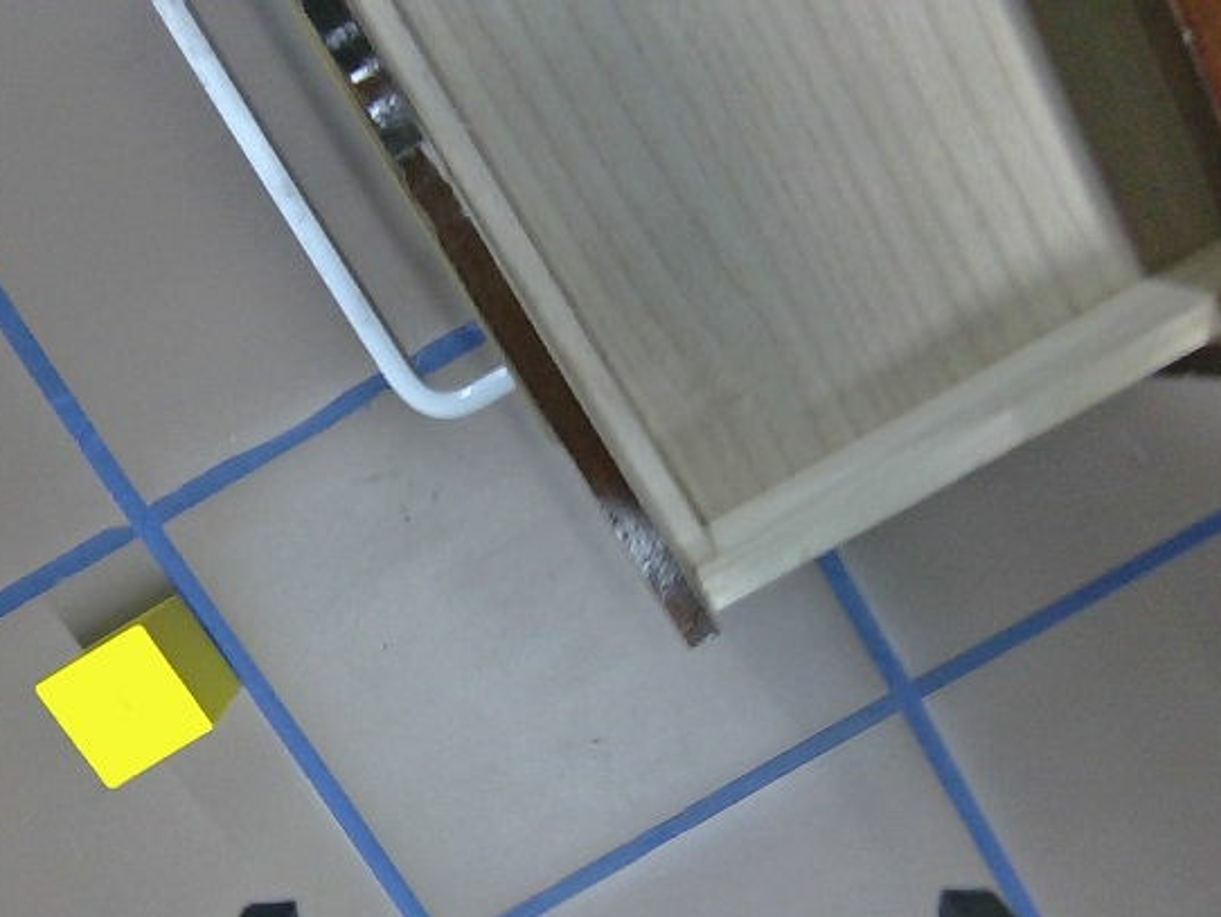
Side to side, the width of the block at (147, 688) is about 63mm.
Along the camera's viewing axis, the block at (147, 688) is 388mm out.
